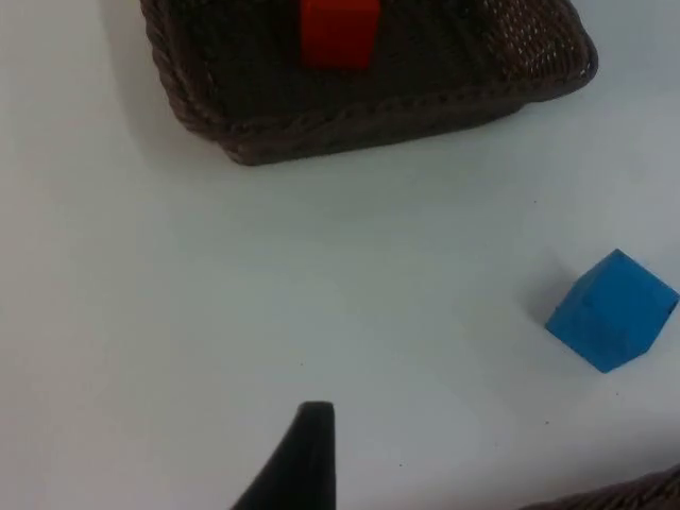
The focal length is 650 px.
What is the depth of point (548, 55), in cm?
47.9
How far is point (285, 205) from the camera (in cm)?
44.3
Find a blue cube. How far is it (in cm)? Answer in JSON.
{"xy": [613, 308], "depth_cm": 39.3}
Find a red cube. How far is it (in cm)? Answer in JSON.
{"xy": [338, 32], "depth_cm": 44.5}
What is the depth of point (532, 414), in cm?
40.6
